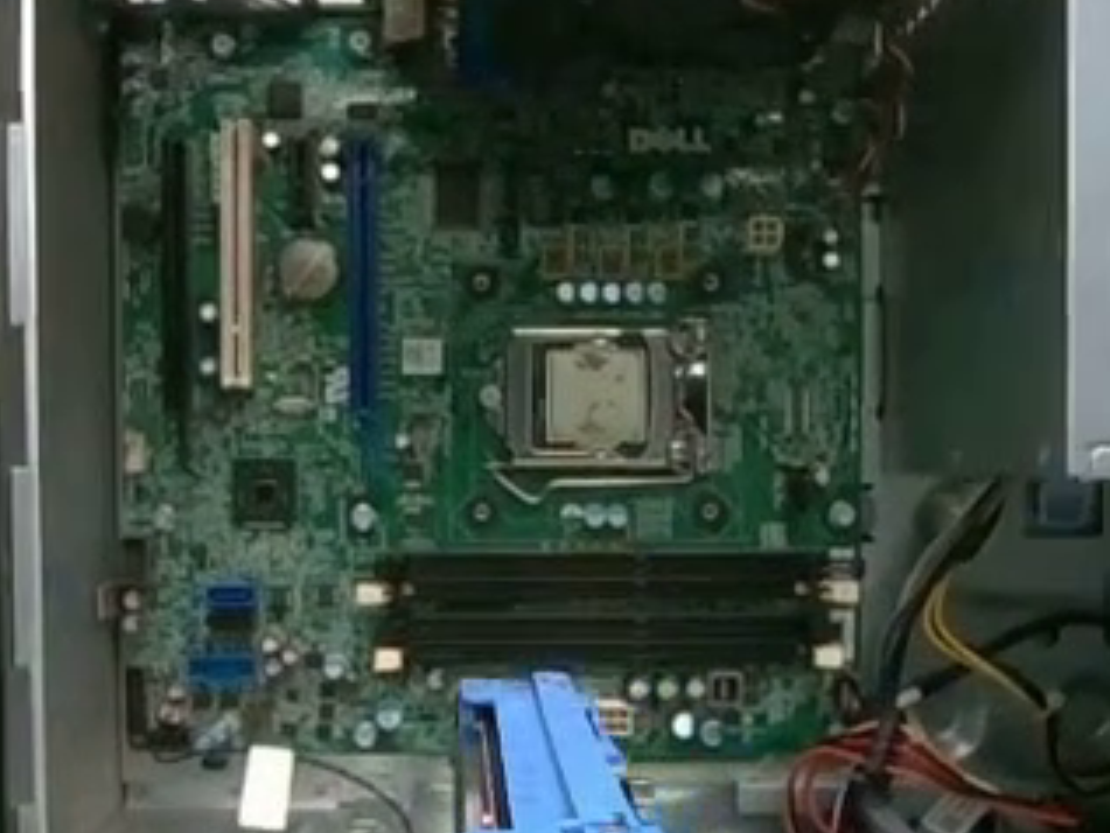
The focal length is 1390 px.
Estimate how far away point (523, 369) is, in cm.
45.2
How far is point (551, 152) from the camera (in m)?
0.45
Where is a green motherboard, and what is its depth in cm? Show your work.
Location: (495, 358)
Opposite edges: (124, 390), (863, 390)
Size in the image = 863 - 124 = 739 px
True size ~ 24.4 cm
Depth = focal length * true size / size in the image = 1390 * 24.4 / 739 = 45.9 cm
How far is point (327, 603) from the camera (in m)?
0.46
